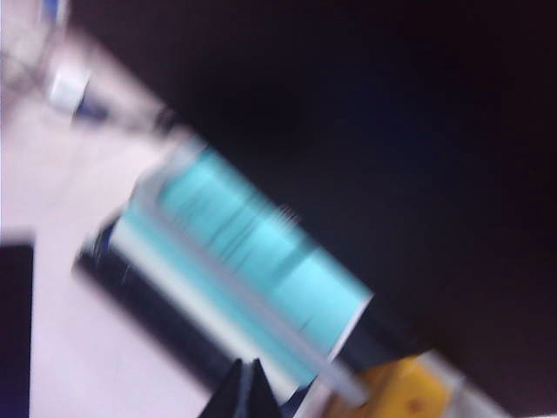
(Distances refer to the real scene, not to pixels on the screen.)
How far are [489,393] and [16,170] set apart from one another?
56.1 centimetres

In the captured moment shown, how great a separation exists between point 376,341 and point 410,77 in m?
0.40

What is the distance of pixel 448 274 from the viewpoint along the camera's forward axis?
28.0cm

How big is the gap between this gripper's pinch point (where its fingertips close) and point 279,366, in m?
0.33

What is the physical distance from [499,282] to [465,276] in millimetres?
21

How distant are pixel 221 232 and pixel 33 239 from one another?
0.724 ft

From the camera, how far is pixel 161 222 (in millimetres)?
405

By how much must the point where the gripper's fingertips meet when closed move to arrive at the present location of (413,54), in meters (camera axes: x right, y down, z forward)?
(0.074, -0.114, 0.103)

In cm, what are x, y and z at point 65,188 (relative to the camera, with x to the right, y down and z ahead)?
(-27.1, -2.4, 49.5)

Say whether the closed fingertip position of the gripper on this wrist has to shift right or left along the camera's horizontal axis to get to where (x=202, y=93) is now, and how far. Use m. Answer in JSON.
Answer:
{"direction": "left", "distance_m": 0.055}

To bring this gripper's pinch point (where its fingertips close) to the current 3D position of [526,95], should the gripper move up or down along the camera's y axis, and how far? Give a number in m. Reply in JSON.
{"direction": "up", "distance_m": 0.088}

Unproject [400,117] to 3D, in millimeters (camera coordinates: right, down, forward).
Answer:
(67, -51, 225)

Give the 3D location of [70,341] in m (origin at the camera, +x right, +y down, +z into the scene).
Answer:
(-0.226, 0.142, 0.421)

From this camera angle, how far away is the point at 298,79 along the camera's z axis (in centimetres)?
25.0

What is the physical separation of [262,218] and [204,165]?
0.300 ft

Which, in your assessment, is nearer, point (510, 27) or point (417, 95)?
point (510, 27)

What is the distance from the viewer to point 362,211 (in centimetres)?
29.0

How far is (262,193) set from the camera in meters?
0.35

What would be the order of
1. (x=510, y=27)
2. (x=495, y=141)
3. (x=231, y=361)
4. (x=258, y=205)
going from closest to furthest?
1. (x=510, y=27)
2. (x=495, y=141)
3. (x=231, y=361)
4. (x=258, y=205)

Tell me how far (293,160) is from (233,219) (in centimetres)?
16.3

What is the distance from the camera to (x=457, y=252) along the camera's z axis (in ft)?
0.86

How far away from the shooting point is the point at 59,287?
44.2 cm

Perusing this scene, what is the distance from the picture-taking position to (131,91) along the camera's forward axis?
598mm

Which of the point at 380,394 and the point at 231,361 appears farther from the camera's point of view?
the point at 231,361

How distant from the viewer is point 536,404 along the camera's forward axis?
31.3cm

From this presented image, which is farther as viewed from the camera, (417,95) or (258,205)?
(258,205)

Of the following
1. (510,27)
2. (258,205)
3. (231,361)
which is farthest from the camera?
(258,205)
